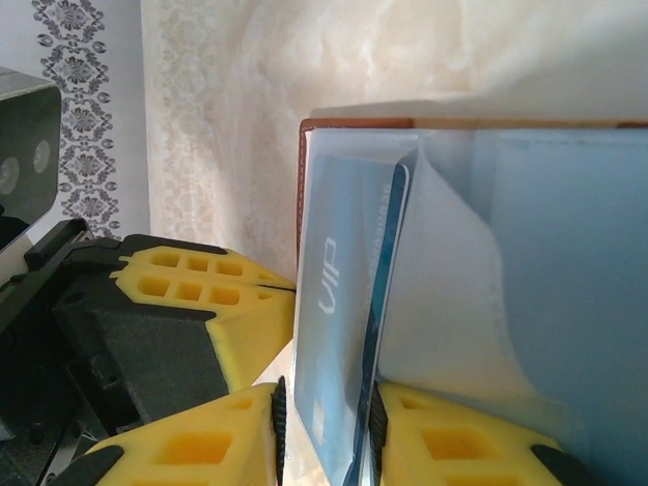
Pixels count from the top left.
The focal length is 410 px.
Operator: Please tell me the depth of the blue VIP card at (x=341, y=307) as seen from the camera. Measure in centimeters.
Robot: Close to 10.6 centimeters.
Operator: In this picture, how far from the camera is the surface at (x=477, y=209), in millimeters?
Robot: Somewhere near 72 millimeters.
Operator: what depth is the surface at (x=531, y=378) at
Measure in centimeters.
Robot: Roughly 6.6 centimeters.
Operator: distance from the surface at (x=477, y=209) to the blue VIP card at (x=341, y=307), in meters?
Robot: The distance is about 0.047 meters.
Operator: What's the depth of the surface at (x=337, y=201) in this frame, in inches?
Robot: 4.4 inches.
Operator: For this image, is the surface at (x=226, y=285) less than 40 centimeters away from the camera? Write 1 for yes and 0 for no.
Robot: 1
